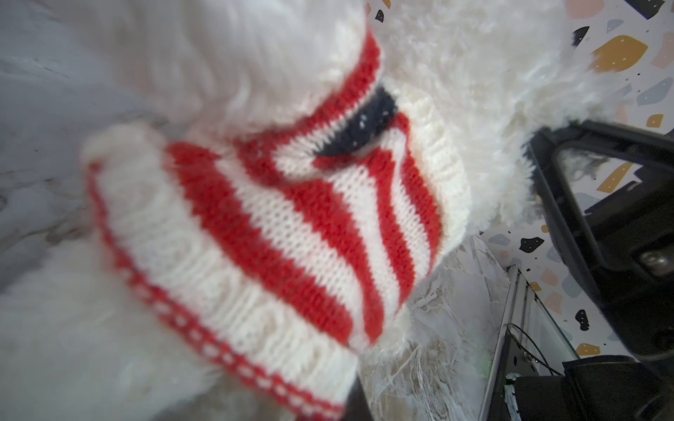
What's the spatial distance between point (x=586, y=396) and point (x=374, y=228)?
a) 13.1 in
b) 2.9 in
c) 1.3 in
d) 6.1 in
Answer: a
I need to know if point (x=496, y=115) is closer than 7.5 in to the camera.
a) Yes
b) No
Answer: a
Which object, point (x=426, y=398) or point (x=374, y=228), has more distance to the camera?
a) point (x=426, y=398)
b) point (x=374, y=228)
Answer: a
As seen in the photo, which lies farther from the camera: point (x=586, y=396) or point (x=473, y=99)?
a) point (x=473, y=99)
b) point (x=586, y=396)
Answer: b
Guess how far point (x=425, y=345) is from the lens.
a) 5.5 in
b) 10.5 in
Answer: b
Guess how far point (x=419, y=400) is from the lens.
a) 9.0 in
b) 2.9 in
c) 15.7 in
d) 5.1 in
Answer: a
